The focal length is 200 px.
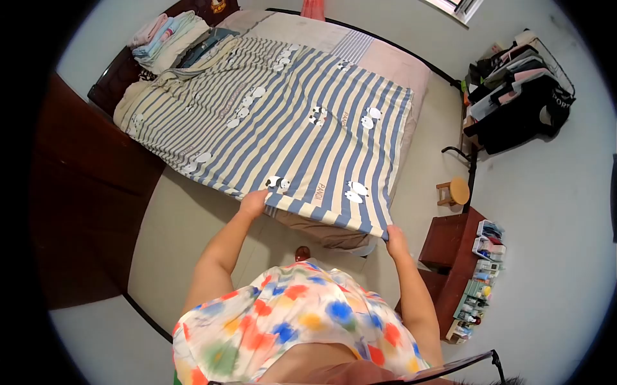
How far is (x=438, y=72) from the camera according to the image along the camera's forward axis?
1.745m

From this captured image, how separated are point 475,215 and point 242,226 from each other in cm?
138.2

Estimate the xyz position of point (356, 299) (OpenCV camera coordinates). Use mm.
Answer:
(55, 187, 329)

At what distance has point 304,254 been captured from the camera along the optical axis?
1342 mm

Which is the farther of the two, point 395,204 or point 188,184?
point 395,204

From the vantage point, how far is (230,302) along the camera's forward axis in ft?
0.761

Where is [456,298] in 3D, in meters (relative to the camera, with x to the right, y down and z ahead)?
(0.866, 0.665, 0.977)

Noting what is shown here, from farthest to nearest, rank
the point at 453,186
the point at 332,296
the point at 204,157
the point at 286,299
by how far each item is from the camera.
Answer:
the point at 453,186
the point at 204,157
the point at 332,296
the point at 286,299

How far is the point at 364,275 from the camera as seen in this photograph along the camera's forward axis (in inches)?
55.64

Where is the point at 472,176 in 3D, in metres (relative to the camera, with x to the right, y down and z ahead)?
(1.478, -0.225, 1.598)

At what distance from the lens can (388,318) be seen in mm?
290

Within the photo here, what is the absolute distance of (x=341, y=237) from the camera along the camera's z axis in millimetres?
1025

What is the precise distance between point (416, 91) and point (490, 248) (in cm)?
129.9

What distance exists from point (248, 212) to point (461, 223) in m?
1.305

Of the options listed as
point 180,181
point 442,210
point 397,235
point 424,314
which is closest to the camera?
point 424,314

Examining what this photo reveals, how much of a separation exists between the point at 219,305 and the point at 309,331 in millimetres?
130

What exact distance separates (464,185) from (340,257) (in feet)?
3.860

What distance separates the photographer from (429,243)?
141.1 centimetres

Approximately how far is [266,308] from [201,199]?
124.5cm

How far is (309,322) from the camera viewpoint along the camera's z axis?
247mm

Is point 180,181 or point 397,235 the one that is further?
point 180,181

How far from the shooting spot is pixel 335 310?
0.289 m

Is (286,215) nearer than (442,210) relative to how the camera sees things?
Yes
